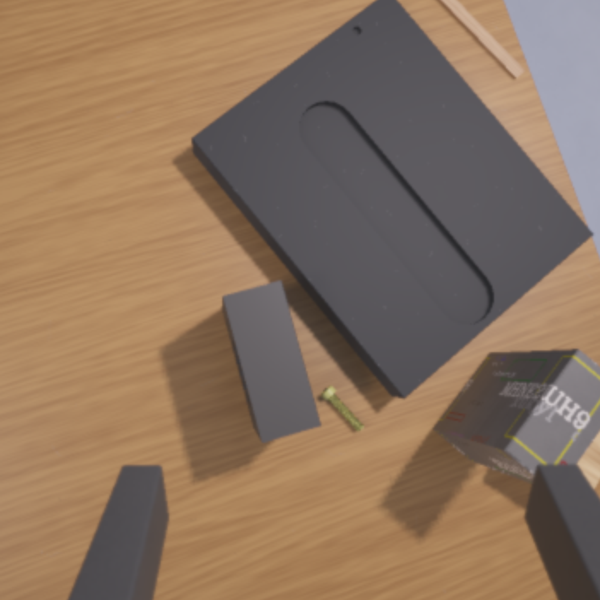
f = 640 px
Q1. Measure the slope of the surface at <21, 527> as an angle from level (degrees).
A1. 0

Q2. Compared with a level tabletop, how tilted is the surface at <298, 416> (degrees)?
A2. 0

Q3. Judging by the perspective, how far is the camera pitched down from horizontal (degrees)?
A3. 81

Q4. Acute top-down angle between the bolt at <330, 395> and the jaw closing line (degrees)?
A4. 48

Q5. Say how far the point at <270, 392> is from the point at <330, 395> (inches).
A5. 3

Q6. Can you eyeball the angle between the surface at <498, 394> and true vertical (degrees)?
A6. 0

